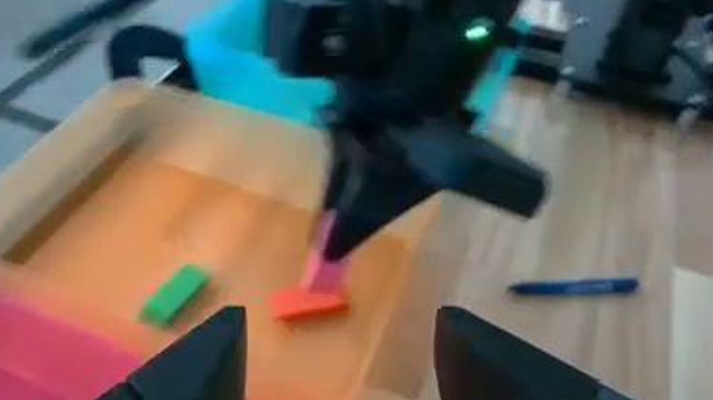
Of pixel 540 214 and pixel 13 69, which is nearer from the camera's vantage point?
pixel 540 214

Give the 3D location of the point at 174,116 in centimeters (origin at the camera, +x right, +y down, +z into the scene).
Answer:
(-13.8, -6.3, 44.6)

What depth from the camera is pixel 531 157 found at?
510mm

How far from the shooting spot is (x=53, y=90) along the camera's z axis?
1979mm

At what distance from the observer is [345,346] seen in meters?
0.358

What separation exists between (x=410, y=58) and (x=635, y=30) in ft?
1.209

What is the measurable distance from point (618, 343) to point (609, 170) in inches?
6.80

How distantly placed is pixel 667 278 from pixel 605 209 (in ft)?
0.226

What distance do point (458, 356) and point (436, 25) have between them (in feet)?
0.638

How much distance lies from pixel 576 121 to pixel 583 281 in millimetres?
193

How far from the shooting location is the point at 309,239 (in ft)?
1.379

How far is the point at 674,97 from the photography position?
1.809 feet

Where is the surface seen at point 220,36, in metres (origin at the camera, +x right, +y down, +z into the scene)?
(-0.120, -0.144, 0.529)

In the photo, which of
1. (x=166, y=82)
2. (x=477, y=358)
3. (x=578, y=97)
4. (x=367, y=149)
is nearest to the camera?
(x=477, y=358)

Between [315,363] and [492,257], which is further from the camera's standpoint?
[492,257]

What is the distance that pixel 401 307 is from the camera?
38.5 centimetres

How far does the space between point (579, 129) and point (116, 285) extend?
40.2 centimetres

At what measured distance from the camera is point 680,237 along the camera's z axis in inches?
17.79

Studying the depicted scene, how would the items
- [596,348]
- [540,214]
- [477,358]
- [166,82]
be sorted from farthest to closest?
1. [166,82]
2. [540,214]
3. [596,348]
4. [477,358]

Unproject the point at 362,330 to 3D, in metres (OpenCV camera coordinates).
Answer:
(0.003, 0.080, 0.369)

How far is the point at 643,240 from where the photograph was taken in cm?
44.7

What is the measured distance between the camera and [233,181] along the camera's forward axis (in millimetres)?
454

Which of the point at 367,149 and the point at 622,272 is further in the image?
the point at 622,272
